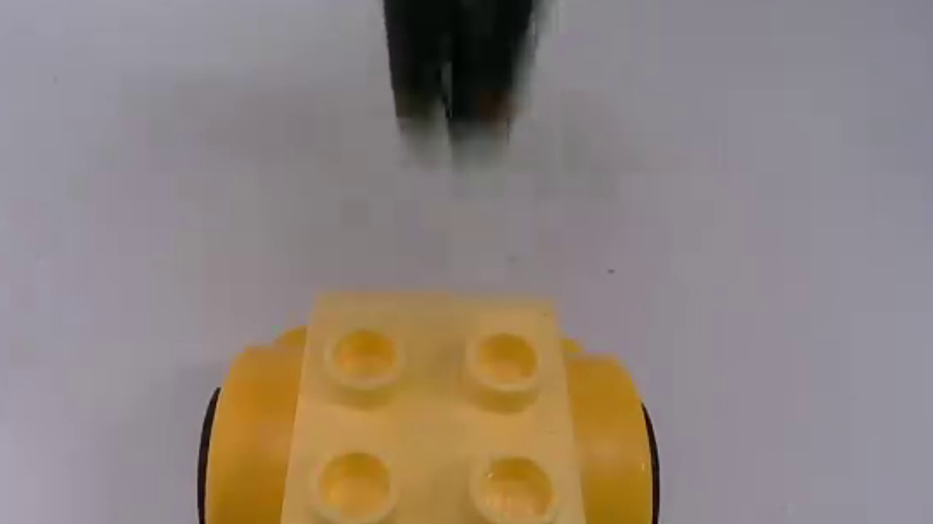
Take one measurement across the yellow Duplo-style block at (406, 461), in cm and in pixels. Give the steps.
True span ≈ 3.0 cm
Opposite edges: (290, 459), (577, 465)
Span in the image = √((577 − 290)² + (465 − 459)²) = 287 px
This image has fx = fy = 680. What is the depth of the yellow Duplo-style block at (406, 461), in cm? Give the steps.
Distance = focal length × true span ÷ span in the image = 680 × 3.0 ÷ 287 = 7.1 cm
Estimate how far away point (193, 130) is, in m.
0.17
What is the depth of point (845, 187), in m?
0.16
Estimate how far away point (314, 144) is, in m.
0.17
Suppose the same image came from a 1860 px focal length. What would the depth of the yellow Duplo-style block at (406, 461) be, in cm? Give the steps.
Distance = focal length × true span ÷ span in the image = 1860 × 3.0 ÷ 287 = 19.4 cm
